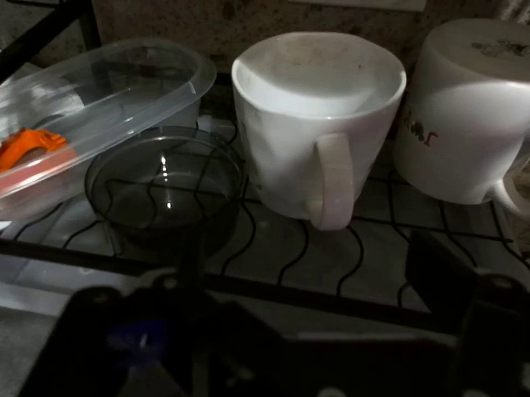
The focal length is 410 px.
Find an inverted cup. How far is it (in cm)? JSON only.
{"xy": [479, 121], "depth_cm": 25.3}
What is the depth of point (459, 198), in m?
0.299
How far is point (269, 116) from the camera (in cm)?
22.3
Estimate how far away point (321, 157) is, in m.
0.216
